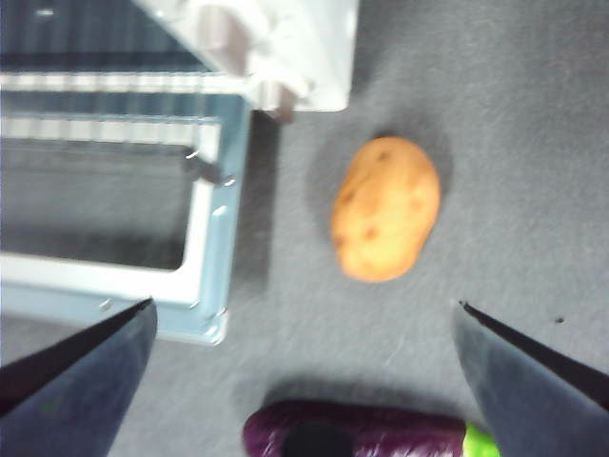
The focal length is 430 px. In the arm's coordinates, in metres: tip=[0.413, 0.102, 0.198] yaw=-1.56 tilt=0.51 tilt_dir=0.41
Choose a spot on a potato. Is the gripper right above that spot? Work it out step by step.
Potato: at (387, 197)
Where the gripper would land: (363, 287)
Offset right in the image ≈ 0.020 m
Offset up in the image ≈ 0.056 m
Image right, in the arm's axes = (cos(yaw), sin(yaw)) = (cos(-1.56), sin(-1.56)) = (0.011, -1.000)
Image up, in the arm's axes = (-sin(yaw), cos(yaw)) = (1.000, 0.011)
Move = offset right × image right + offset up × image up = 0.020 × (0.011, -1.000) + 0.056 × (1.000, 0.011) = (0.056, -0.019) m
Goal = tip + move = (0.413, 0.102) + (0.056, -0.019) = (0.469, 0.083) m
Distance to move = √(0.056² + (-0.019)²) = 0.059 m
Lined up (within 0.02 m)? 0.059 ≥ 0.02, so no
